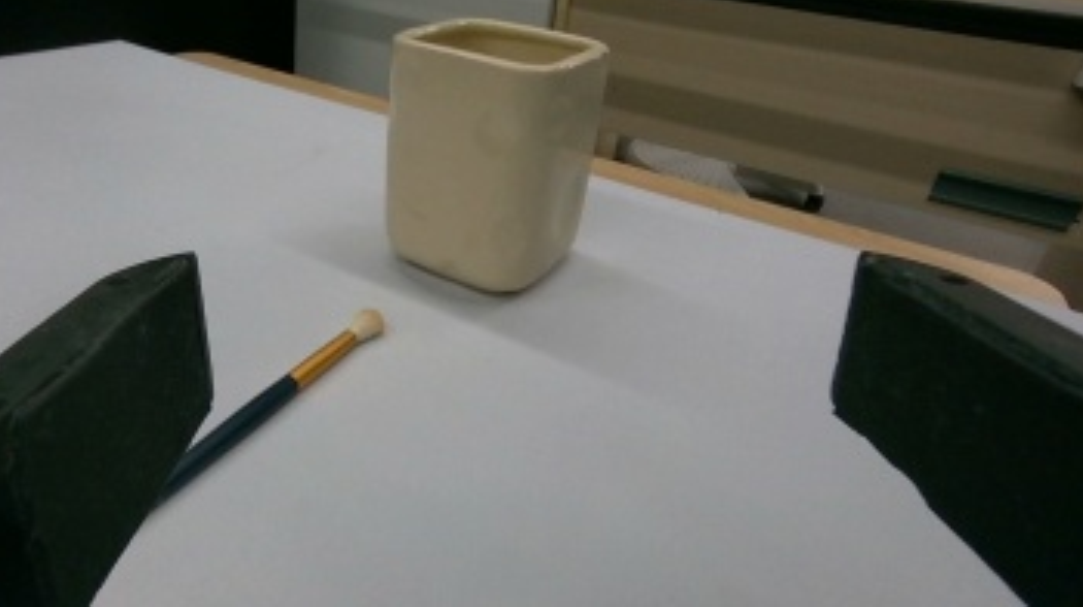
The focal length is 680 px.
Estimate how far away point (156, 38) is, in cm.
157.6
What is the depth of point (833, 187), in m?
1.333
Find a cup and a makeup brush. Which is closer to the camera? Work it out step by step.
Cup: at (499, 85), depth ≈ 26.2 cm
Makeup brush: at (264, 404), depth ≈ 22.6 cm
Depths: 22.6 < 26.2
Closer: makeup brush
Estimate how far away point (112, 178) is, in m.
0.391
